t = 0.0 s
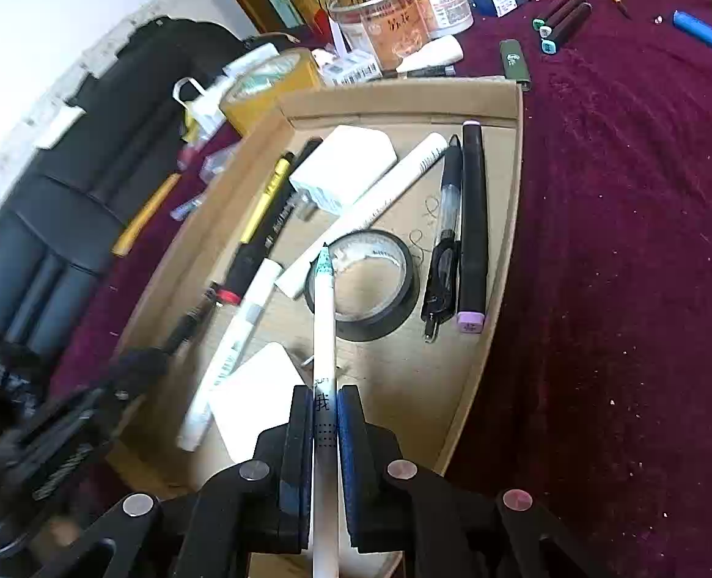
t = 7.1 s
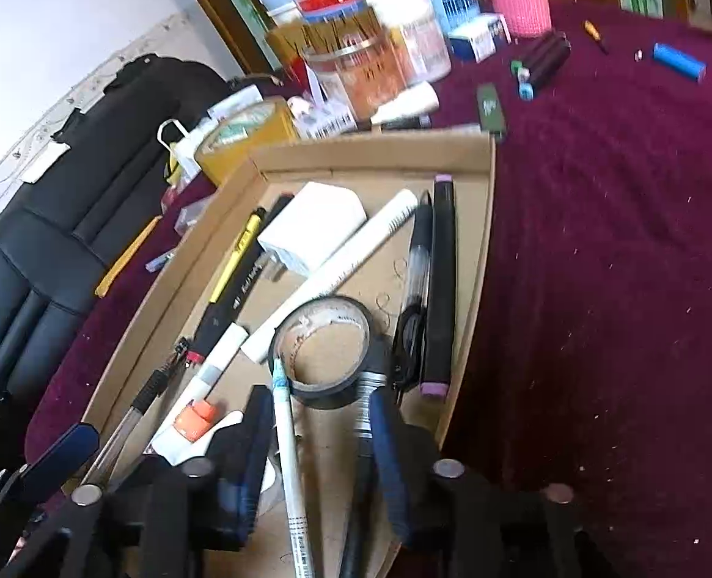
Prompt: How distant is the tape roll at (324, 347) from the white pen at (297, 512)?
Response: 9.1 cm

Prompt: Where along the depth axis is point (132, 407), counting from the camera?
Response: 19.4 cm

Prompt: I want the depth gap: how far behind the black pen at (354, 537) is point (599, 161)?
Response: 8.2 cm

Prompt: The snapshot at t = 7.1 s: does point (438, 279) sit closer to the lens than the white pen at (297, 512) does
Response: no

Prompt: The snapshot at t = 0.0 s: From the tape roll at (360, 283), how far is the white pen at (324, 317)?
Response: 7.1 cm

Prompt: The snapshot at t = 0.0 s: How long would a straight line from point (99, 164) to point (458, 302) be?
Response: 117.2 cm

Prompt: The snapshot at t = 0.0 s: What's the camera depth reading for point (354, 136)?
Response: 23.9 cm

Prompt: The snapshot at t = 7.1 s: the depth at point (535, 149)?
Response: 24.7 cm

